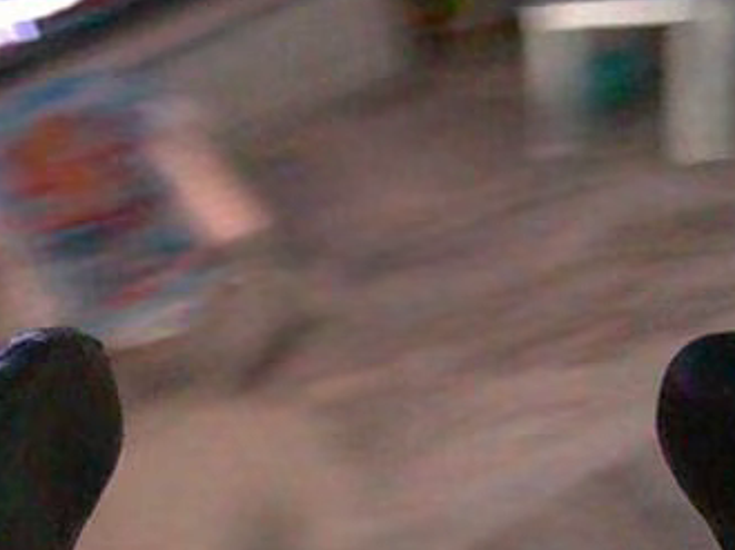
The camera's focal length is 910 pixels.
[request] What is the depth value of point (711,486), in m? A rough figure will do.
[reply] approx. 0.10 m
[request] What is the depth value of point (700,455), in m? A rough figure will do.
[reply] approx. 0.10 m
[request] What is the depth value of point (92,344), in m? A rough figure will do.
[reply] approx. 0.10 m
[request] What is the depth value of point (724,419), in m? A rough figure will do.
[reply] approx. 0.09 m
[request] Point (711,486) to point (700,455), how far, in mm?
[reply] approx. 3 mm
